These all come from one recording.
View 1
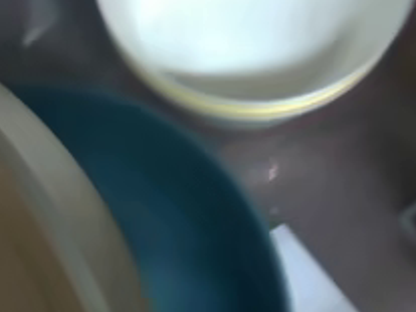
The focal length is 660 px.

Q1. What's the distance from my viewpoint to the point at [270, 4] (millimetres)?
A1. I'd say 266 mm.

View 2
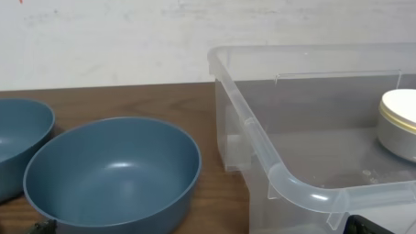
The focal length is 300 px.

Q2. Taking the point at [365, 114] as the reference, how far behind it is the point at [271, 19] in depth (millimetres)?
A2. The gap is 133 mm.

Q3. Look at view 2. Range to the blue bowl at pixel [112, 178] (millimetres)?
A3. 339 mm from the camera.

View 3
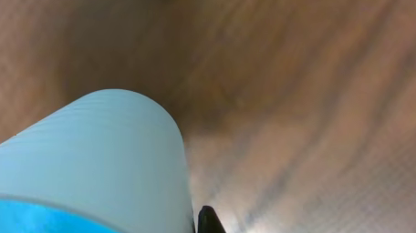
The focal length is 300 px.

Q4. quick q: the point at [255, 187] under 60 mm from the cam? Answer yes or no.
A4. no

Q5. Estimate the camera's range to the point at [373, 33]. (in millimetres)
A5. About 136 mm.

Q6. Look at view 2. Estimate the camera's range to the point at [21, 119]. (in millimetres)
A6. I'd estimate 383 mm.

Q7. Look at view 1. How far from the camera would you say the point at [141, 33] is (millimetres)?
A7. Looks like 258 mm.

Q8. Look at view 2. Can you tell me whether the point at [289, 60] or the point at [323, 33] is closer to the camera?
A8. The point at [289, 60], I think.

